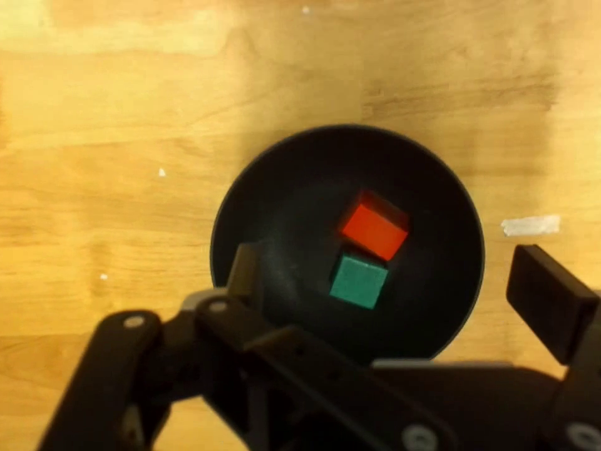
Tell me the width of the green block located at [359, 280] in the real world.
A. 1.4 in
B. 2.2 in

A. 1.4 in

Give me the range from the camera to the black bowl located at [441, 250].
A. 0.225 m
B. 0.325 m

B. 0.325 m

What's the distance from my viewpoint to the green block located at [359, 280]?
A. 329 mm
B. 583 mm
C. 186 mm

A. 329 mm

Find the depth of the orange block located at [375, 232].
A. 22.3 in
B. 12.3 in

B. 12.3 in

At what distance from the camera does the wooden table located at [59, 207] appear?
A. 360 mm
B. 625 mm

A. 360 mm

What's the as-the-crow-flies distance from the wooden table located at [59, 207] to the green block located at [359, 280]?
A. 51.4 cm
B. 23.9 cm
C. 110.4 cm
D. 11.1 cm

B. 23.9 cm

